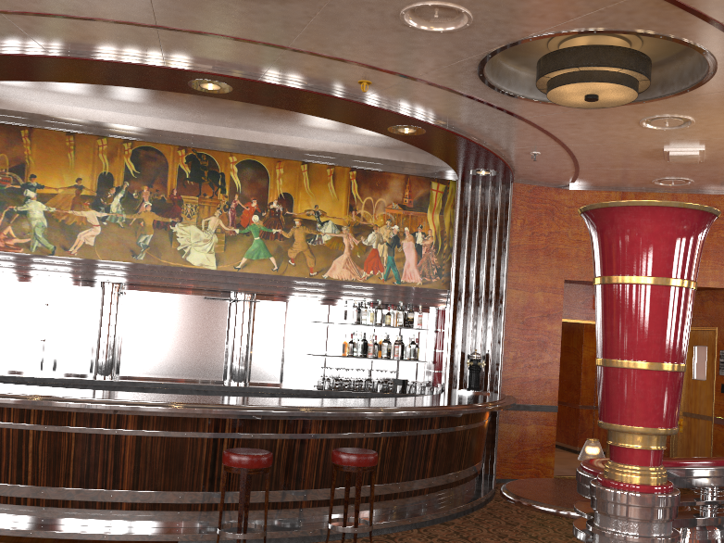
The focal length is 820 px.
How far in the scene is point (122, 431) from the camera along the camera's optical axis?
5982 millimetres

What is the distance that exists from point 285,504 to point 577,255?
5.17 m

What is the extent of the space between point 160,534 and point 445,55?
156 inches

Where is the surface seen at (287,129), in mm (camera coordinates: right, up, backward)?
(-815, 1557, -9058)

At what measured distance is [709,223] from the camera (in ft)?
7.29

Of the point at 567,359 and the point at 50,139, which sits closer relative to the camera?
the point at 50,139

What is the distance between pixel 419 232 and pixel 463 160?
4.25ft

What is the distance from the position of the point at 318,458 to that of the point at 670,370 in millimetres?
4628

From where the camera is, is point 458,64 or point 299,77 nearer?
point 458,64

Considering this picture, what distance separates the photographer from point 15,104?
862cm

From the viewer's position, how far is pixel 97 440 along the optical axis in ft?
19.6

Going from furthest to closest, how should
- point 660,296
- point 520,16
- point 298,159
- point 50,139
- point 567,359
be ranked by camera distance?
point 567,359
point 298,159
point 50,139
point 520,16
point 660,296

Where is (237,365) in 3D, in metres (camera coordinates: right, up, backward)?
(-1.38, -1.04, -9.13)

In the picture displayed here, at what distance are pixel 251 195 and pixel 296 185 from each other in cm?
53

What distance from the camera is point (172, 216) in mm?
9029

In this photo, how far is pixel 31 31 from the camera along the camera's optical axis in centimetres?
591

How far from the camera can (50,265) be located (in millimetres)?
8645

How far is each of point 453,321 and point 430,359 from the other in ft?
1.93

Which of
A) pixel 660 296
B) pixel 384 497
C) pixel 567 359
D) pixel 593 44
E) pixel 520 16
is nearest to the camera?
pixel 660 296

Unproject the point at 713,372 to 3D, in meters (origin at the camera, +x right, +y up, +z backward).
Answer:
(4.29, -1.24, -9.88)

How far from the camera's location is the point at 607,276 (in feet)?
7.37

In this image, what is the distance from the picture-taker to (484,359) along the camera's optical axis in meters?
9.35

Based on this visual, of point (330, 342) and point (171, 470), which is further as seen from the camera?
point (330, 342)
